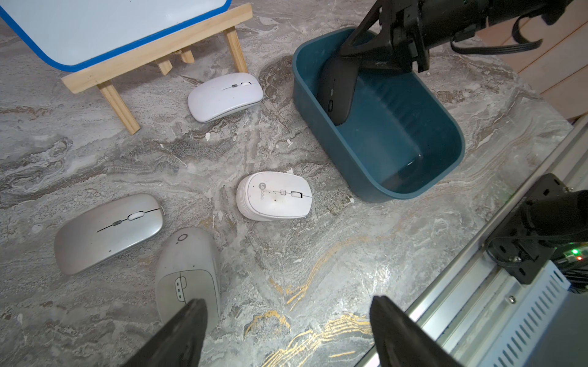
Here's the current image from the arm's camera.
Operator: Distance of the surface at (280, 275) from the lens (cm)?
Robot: Roughly 25.0 cm from the viewpoint.
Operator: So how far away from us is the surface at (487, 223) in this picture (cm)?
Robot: Roughly 30.9 cm.
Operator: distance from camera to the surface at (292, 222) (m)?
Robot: Approximately 0.273 m.
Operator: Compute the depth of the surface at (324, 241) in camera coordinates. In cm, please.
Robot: I'd say 27.0 cm.
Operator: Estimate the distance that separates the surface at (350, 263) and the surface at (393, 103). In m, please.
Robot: It comes to 0.248 m.
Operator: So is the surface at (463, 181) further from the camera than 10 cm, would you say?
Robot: yes
